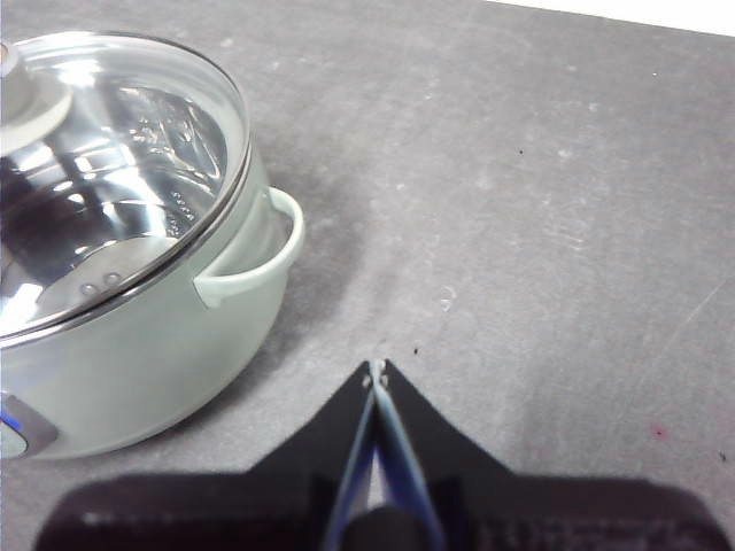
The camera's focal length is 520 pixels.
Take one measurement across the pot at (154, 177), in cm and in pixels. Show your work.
True size ≈ 24.5 cm
Opposite edges: (152, 39), (152, 434)
Apparent size = 434 − 39 = 395 px
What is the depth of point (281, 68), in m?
0.581
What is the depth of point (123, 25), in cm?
64.9
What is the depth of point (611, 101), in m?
0.525
